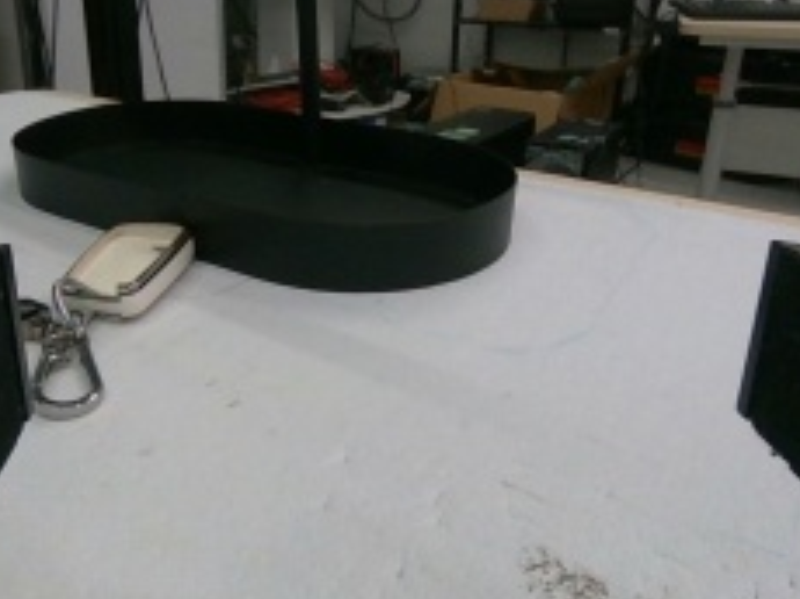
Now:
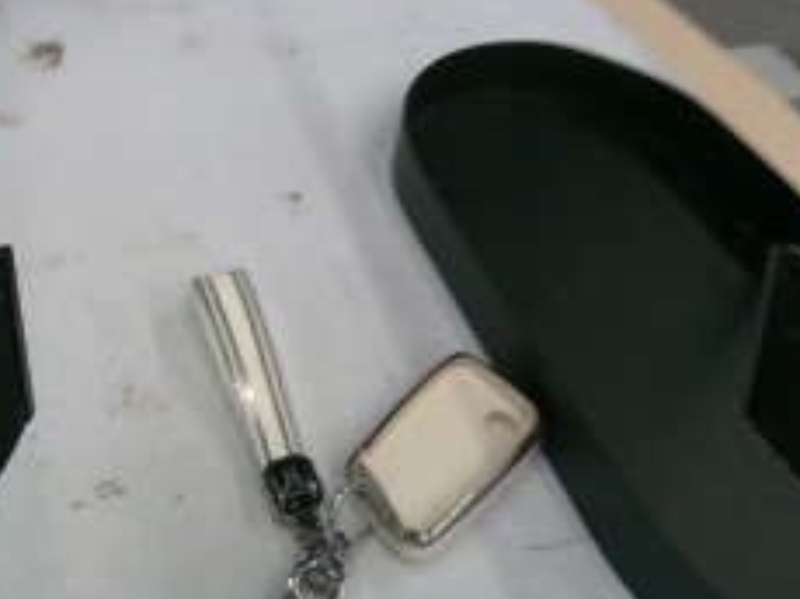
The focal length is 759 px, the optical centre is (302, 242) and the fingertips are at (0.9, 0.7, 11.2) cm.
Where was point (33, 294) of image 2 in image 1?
out of view
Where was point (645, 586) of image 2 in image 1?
[297, 276]
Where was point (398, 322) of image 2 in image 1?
[67, 250]
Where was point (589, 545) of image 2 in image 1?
[252, 280]
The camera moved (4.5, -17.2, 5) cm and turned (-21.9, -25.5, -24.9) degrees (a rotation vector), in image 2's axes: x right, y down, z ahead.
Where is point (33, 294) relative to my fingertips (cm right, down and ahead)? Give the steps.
Match in image 1: out of view, so can't triangulate
Depth by eye: about 27.6 cm
Right of the camera = (x - centre x) * depth / focal length = (33 - 302) * 27.6 / 759 = -9.8 cm
Down from the camera = (y - centre y) * depth / focal length = (294 - 242) * 27.6 / 759 = 1.9 cm
From the fingertips = (right, down, depth) - fingertips = (-9.8, 1.9, 27.6) - (0.9, 0.7, 11.2) = (-10.7, 1.2, 16.4) cm
If I closed now, would that point be between the fingertips? no
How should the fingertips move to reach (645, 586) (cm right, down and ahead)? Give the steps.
Match in image 1: (297, 276)
Lens distortion: small
Without the rotation = (297, 276) rotated by (21.9, 25.5, 24.9) degrees = (715, 45)
Shift in y = 45 - 586 = -541 px
Pixels from centre = 45 - 242 = -197 px
Depth = (focal length * move down - pixels from centre * move ahead) / shift = (759 * (-17.2) - (-197) * 5) / (-541) = (-13054.8 - (-985)) / (-541) = -12069.8 / (-541) = 22.3 cm
Right of the camera: about 10.2 cm
Down from the camera: about 10.3 cm
From the fingertips = (right, down, depth) - fingertips = (10.2, 10.3, 22.3) - (0.9, 0.7, 11.2) = (9.3, 9.6, 11.1) cm
If I closed now, would that point be between the fingertips? no
